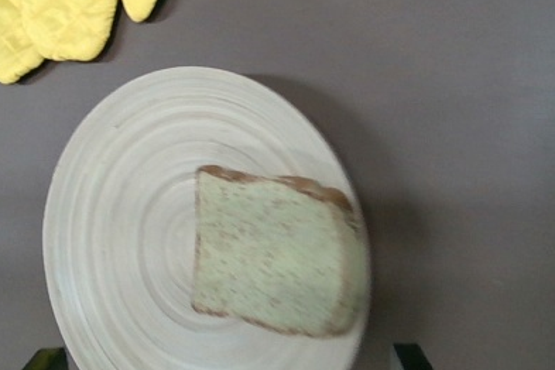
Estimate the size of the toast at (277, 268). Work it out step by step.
Physical size ≈ 11.0 cm
Endpoints: (269, 329), (290, 176)
Size in pixels = √((290 - 269)² + (329 - 176)²) = 154 px
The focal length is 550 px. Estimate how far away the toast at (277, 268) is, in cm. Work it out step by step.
Distance = focal length · physical size / size in pixels = 550 · 11.0 / 154 = 39.3 cm
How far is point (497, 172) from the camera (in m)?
0.36
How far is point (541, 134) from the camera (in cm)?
35.2
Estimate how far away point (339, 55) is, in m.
0.41
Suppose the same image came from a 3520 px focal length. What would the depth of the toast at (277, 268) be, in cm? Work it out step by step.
Distance = focal length · physical size / size in pixels = 3520 · 11.0 / 154 = 251.4 cm
